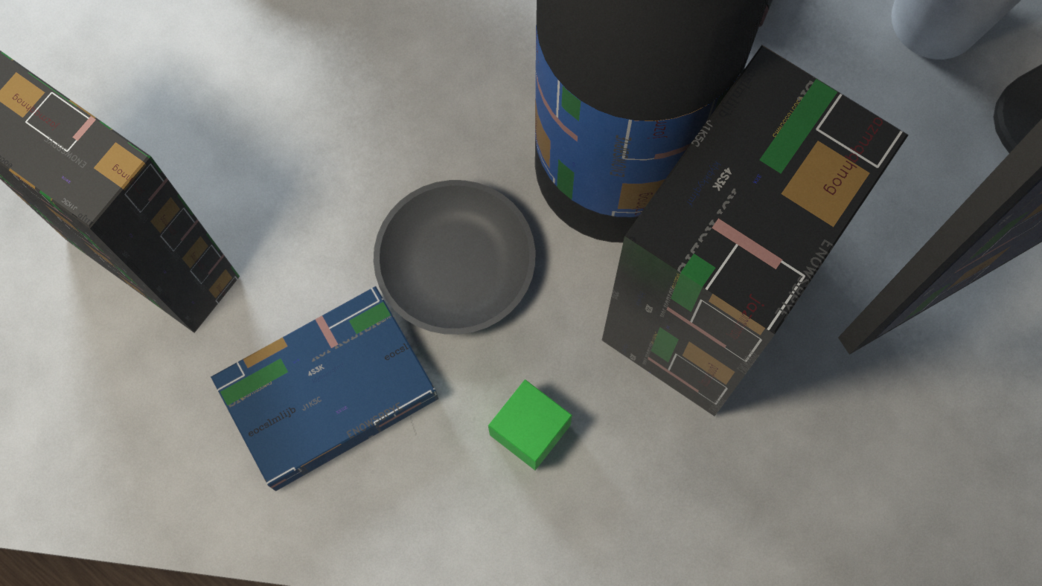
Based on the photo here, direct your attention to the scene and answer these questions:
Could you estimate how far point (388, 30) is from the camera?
703 mm

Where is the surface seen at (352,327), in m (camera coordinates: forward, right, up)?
(0.637, -0.081, -0.017)

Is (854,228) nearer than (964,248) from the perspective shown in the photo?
No

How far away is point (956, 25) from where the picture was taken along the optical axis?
65.0 cm

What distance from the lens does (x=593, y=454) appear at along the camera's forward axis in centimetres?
64.1

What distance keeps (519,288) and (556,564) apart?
0.134 metres

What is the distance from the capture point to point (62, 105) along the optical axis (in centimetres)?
51.5

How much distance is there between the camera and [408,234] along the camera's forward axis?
2.184 feet

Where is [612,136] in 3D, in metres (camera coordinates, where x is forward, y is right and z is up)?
(0.540, 0.038, 0.064)

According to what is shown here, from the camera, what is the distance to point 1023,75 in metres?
0.684

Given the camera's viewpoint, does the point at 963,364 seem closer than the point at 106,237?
No

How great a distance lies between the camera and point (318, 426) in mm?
624

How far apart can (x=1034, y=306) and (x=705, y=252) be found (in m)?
0.251

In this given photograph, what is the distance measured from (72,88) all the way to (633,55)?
14.10 inches

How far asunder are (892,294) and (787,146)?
0.085 m

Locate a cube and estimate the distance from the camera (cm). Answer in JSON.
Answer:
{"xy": [530, 424], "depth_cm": 61.6}

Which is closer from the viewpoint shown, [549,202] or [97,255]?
[97,255]

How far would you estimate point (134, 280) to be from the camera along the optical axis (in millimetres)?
602
